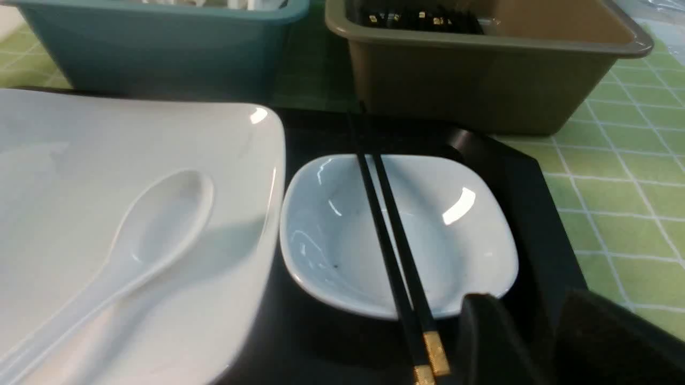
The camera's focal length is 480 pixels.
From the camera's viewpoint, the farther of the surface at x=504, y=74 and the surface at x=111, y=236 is the surface at x=504, y=74.
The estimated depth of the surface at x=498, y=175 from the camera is 341 millimeters.
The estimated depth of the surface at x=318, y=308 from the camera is 274 millimeters.
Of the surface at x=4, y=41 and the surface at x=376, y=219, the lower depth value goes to the surface at x=376, y=219.
